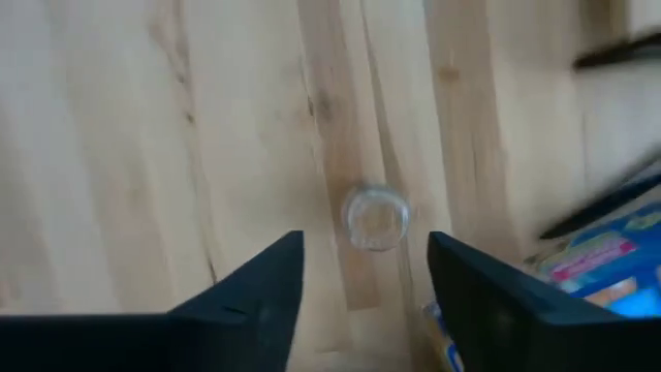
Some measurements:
Find the depth of pixel (x=63, y=47). Report lengths in inches.
~9.4 inches

what depth is pixel (x=320, y=306) at
Report lengths in inches.
~10.2 inches

Where along the depth axis is pixel (x=63, y=91), counting from the camera? Report lengths in inches.
~9.5 inches

At what distance from the camera does pixel (x=339, y=259) appear? Report lengths in inches.
~10.0 inches

